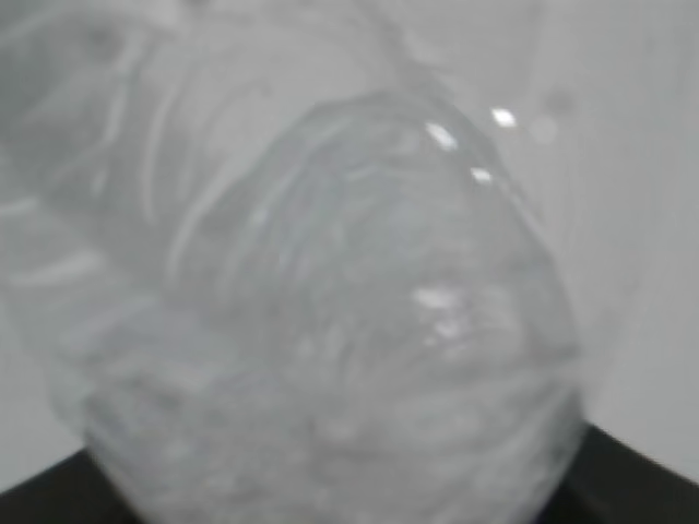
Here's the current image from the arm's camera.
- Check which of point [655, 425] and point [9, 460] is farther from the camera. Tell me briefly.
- Point [655, 425] is deeper.
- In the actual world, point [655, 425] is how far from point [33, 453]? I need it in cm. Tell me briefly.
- ~35.3 centimeters
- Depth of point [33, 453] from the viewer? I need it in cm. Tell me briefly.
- 27.8 centimeters from the camera.
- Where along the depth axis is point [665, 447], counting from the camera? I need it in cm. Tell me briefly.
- Point [665, 447] sits about 32.9 centimeters away.
